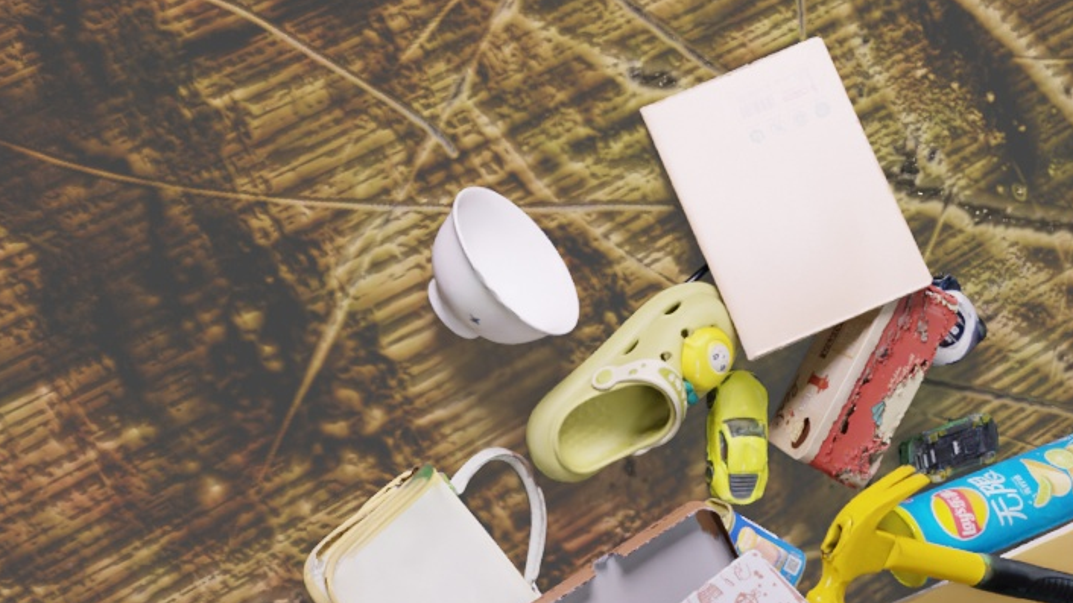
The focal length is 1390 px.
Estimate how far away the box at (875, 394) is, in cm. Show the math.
Opposite edges: (933, 285), (823, 473)
True size: about 16.8 cm
Size in pixels = sqrt((933 - 823)^2 + (473 - 285)^2) = 218 px
Distance from the camera = focal length * true size / size in pixels = 1390 * 16.8 / 218 = 107.1 cm
